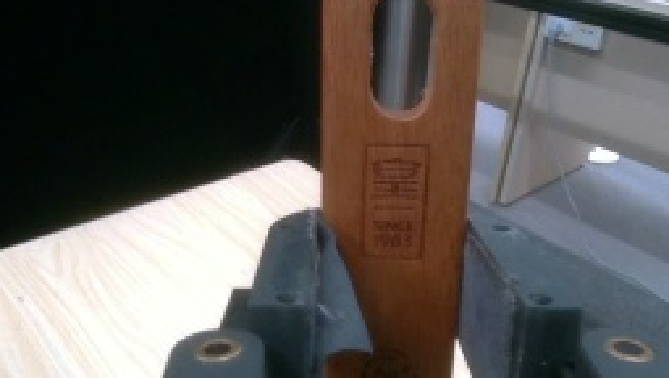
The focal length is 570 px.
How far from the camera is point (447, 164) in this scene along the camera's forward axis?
3.70 inches

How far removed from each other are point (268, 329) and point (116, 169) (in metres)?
1.131

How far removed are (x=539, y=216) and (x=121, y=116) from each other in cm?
153.1

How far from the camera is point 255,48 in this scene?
4.165 ft

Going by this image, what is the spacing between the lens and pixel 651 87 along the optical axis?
159.5cm

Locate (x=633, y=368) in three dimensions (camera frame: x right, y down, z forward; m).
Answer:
(0.035, 0.021, 0.065)

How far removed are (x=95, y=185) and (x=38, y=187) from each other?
109mm

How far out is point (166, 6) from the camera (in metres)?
1.078

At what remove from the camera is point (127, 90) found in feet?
3.545

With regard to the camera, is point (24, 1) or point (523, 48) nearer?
point (24, 1)

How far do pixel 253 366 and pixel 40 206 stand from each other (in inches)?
43.25

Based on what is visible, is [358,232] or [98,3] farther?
[98,3]

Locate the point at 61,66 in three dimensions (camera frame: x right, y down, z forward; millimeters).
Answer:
(-464, -206, 975)

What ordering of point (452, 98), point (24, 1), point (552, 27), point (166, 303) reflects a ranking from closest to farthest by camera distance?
point (452, 98), point (166, 303), point (24, 1), point (552, 27)

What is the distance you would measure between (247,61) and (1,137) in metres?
0.524

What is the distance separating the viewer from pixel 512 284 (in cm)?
7.8

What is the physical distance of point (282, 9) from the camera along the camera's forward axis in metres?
1.279

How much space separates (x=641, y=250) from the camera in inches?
75.97

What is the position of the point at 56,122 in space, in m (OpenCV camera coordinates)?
(-0.488, -0.117, 1.003)

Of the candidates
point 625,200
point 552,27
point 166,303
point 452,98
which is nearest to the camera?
point 452,98

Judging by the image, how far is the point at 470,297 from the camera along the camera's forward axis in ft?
0.307

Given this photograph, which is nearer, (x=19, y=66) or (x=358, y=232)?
(x=358, y=232)

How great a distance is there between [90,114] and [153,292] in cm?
60.8
